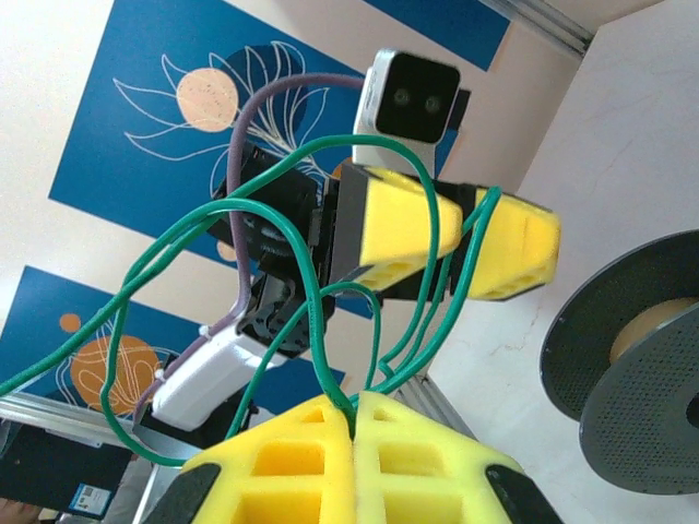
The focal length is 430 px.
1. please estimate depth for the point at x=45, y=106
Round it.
69cm.
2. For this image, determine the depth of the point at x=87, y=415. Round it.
80cm.
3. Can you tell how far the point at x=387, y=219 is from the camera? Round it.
16cm.
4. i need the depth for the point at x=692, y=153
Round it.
49cm.
